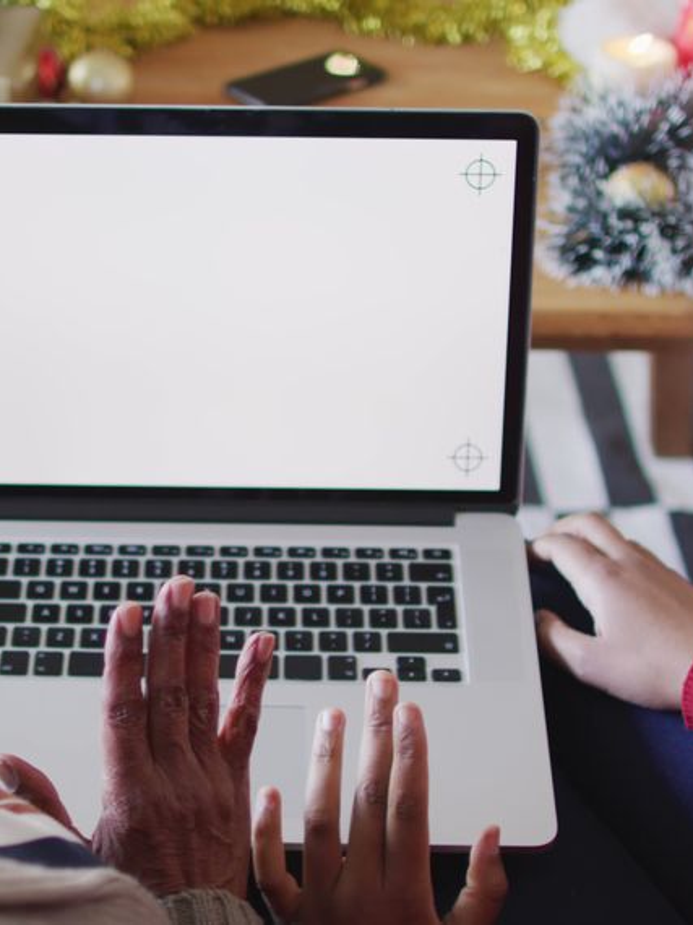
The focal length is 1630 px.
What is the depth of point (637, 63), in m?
1.38
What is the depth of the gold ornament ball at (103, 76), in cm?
143.6
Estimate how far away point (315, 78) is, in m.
1.49
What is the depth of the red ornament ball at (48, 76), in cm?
144.1
